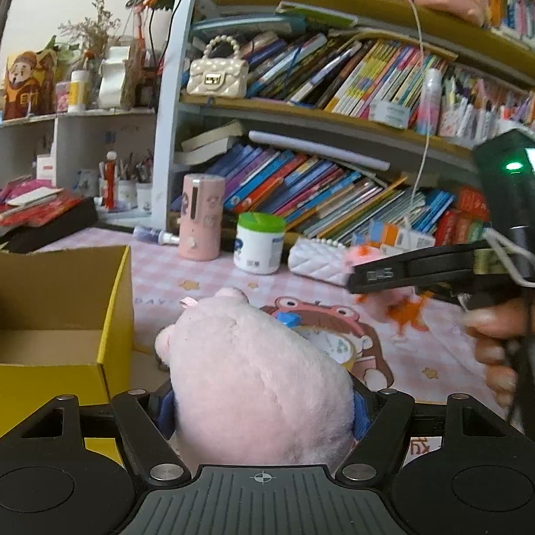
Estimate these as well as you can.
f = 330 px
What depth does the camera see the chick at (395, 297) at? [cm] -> It's 19.1 cm away.
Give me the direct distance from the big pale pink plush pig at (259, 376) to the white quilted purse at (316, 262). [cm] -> Estimated: 51.6 cm.
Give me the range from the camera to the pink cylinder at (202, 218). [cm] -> Roughly 59.7 cm.
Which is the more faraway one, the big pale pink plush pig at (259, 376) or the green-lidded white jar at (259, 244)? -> The green-lidded white jar is further away.
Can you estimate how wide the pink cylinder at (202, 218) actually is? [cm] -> I'd put it at 8.1 cm.
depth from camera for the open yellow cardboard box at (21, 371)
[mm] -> It's about 162 mm away.
